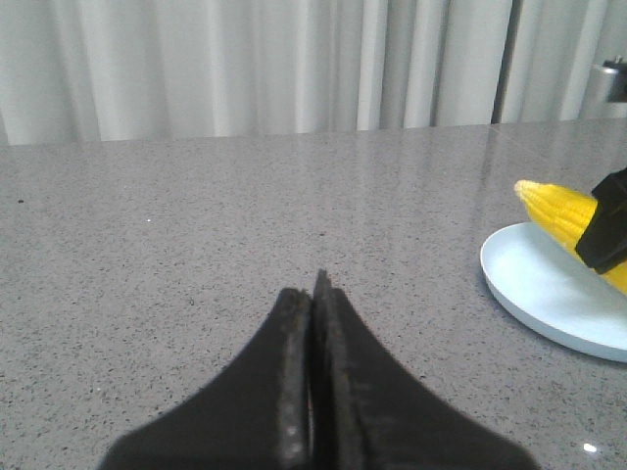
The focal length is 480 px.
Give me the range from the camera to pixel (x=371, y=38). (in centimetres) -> Approx. 75.4 cm.
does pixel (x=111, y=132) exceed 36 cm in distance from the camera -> Yes.
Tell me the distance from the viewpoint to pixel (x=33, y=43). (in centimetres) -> Approx. 68.6 cm.
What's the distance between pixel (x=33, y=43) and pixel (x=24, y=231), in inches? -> Approx. 13.1 in.
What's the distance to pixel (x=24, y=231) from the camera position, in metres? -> Approx. 0.503 m.
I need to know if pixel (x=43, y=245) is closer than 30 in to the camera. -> Yes.
